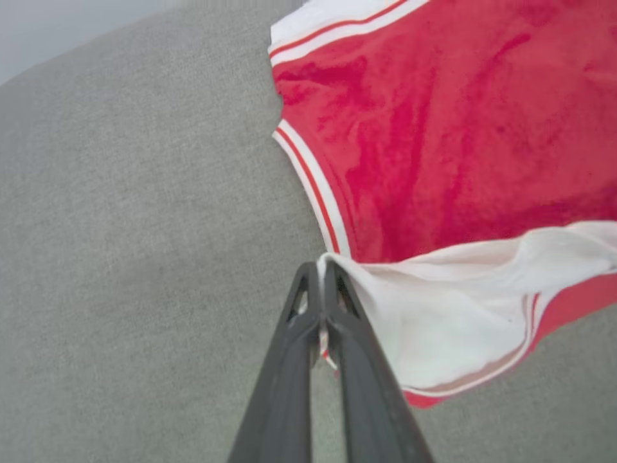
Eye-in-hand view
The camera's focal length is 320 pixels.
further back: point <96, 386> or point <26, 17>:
point <26, 17>
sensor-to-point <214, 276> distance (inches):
8.7
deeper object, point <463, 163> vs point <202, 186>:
point <202, 186>
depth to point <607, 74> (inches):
7.6
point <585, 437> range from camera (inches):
7.4
